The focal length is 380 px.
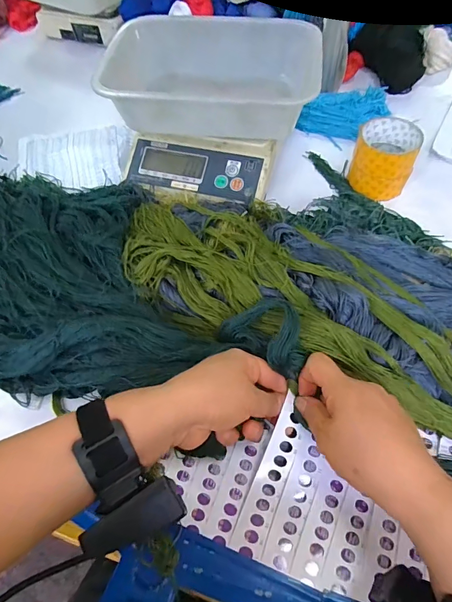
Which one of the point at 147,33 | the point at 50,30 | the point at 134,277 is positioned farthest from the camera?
the point at 50,30

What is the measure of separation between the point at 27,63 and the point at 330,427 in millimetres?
913

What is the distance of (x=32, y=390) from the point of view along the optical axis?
0.39m

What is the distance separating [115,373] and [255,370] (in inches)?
5.32

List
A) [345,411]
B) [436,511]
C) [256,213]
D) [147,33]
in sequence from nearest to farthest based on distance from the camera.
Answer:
[436,511] → [345,411] → [256,213] → [147,33]

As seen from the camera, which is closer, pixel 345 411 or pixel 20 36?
pixel 345 411

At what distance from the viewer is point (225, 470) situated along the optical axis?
36.0cm

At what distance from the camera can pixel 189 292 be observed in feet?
1.33

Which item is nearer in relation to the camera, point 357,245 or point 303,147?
point 357,245

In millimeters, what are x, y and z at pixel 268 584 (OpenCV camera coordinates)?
(34, 232, 312)

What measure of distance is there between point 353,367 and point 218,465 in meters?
0.16

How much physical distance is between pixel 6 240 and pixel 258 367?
12.06 inches

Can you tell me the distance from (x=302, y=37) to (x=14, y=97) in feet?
1.74

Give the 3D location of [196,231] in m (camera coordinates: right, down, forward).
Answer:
(-0.033, -0.077, 0.422)

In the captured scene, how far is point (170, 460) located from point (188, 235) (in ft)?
0.75

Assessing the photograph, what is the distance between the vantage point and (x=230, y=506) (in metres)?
0.34

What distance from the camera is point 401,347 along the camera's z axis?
363 mm

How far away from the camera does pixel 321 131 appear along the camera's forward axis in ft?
2.04

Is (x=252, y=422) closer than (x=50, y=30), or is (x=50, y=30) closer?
(x=252, y=422)

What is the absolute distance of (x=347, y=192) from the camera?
550mm

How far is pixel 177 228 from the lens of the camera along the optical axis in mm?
420

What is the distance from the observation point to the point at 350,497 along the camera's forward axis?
33.7 cm

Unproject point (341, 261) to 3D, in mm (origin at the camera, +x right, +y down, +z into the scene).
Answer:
(125, -43, 412)
